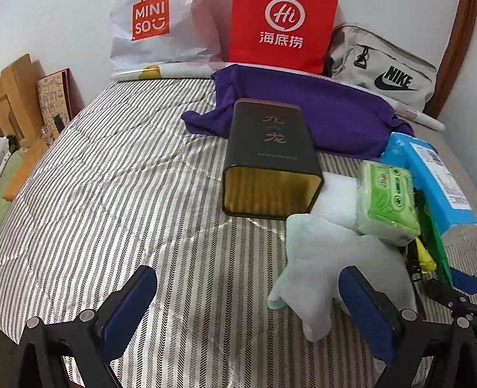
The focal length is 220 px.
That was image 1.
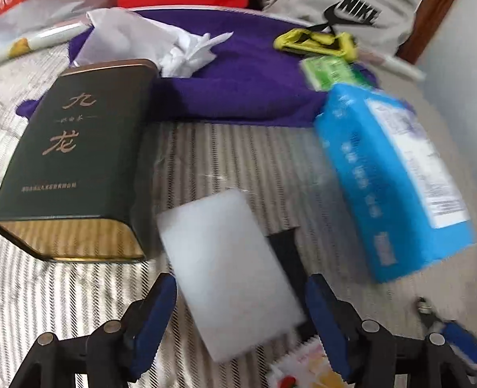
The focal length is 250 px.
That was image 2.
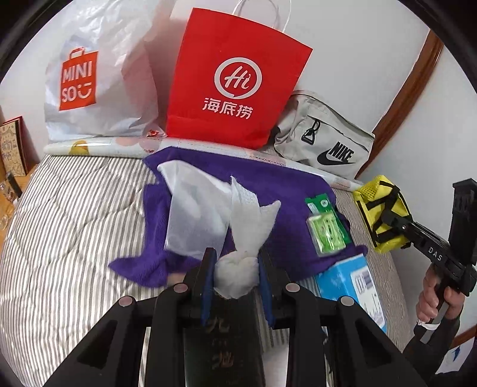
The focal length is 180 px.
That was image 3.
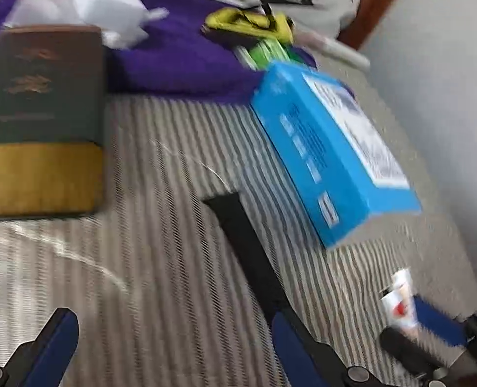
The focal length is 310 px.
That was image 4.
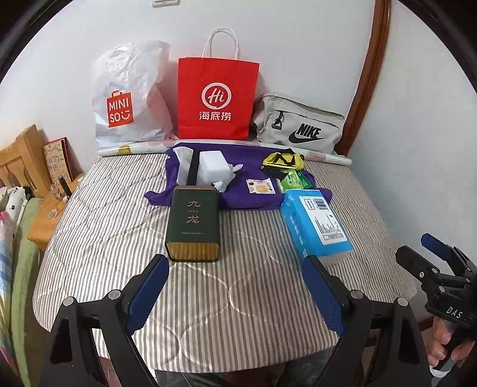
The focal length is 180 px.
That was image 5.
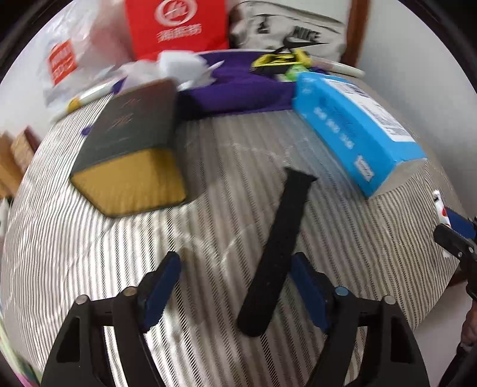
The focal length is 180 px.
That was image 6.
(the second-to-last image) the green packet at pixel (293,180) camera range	418 millimeters
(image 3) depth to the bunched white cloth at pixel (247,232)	137 millimeters
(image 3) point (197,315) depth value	65 millimeters
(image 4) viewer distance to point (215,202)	202 millimeters
